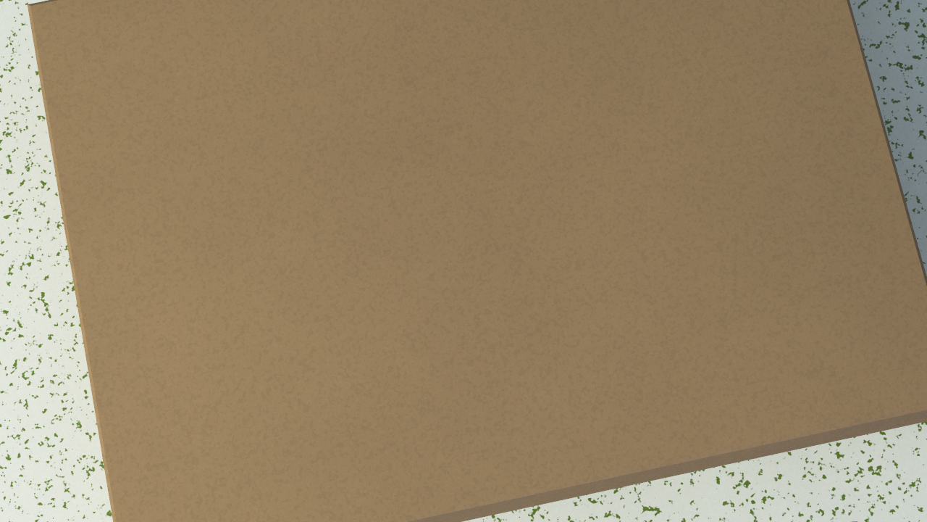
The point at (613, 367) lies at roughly thirty-seven centimetres from the camera.
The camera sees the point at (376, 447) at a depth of thirty-six centimetres.
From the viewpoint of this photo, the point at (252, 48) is thirty-eight centimetres away.
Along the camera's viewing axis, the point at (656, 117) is thirty-eight centimetres out.
